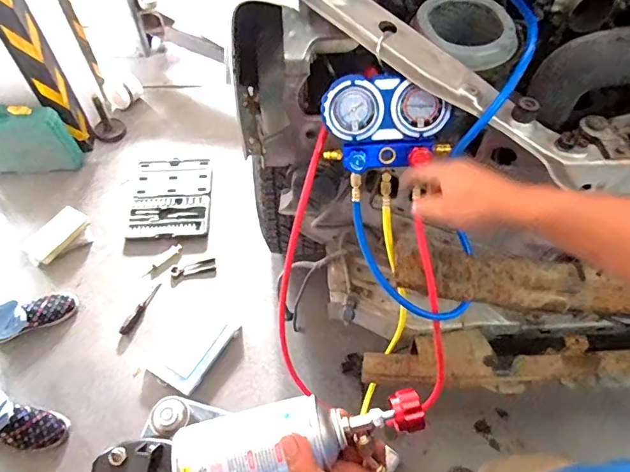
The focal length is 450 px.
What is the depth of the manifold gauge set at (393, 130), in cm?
60.8
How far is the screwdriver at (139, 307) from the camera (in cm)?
148.3
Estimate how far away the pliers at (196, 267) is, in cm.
156.7
